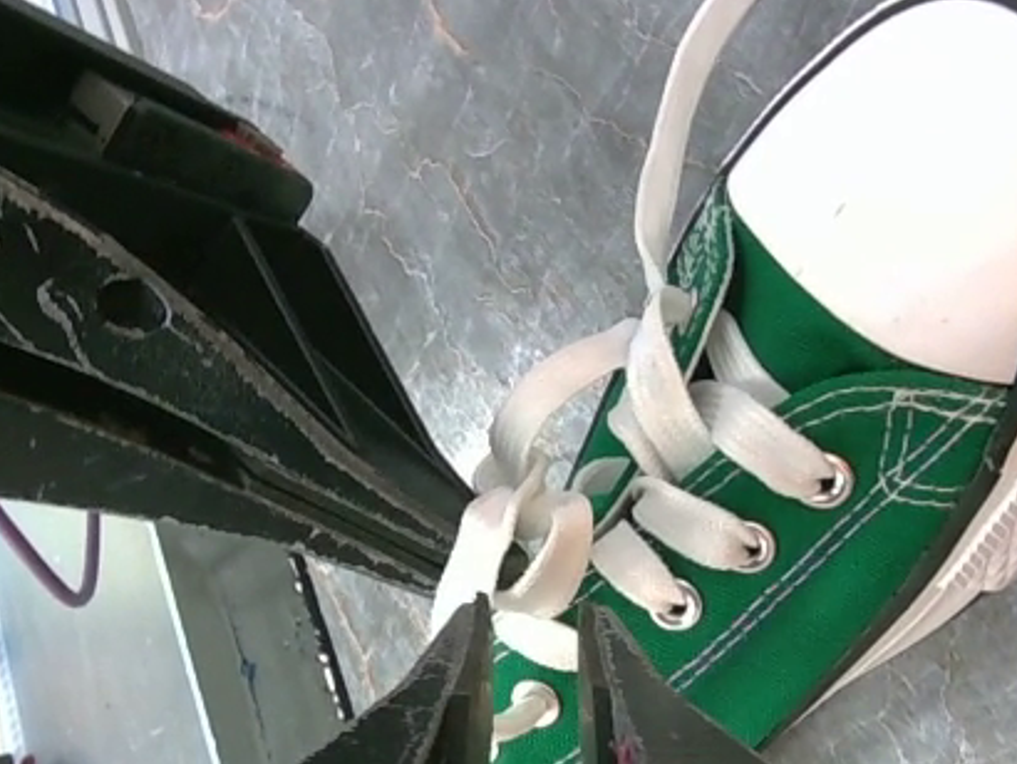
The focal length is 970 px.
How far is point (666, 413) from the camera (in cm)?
17.1
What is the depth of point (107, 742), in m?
0.579
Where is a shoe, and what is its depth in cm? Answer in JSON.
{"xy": [886, 365], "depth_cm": 15.0}
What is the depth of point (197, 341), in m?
0.137
